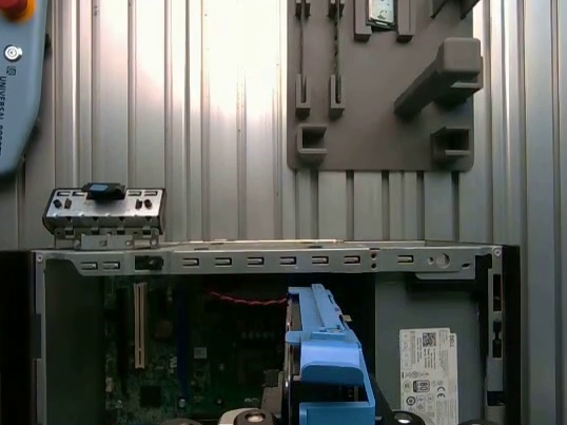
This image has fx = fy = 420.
What distance is there between the disk seen at (321, 381) and the spot at pixel (488, 311)? Roughly is fine.
Answer:
around 23 cm
What depth would a depth sensor at the camera report for the disk seen at (321, 381)? Roughly is fine.
Answer:
around 11 cm
Please report the distance between the lens and the grey fixture plate seen at (379, 74). Roughly is fine.
Answer:
around 46 cm
How much farther away does the spot at pixel (528, 419) sit than the spot at pixel (450, 42)? Roughly is fine.
Answer:
around 13 cm
What's the depth to the spot at pixel (493, 375)? Roughly is fine.
Answer:
around 29 cm
